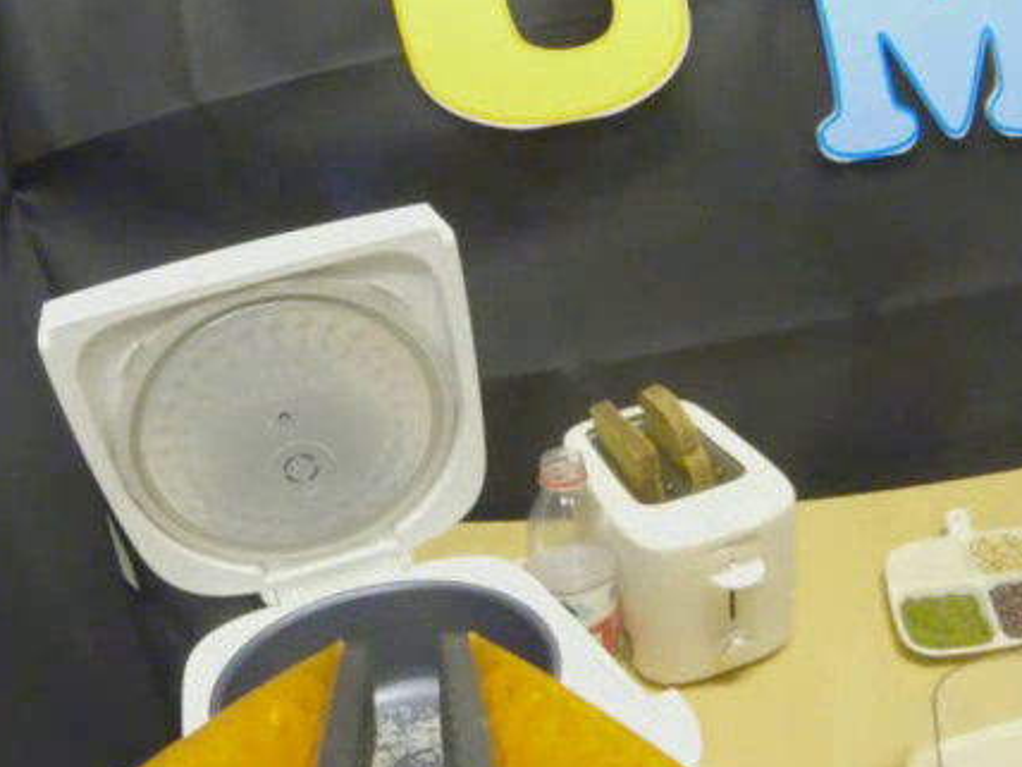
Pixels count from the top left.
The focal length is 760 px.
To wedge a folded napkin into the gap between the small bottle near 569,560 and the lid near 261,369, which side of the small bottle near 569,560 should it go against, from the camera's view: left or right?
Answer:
left
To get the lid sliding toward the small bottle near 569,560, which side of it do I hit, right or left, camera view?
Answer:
left
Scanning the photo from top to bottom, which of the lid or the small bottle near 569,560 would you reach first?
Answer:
the lid
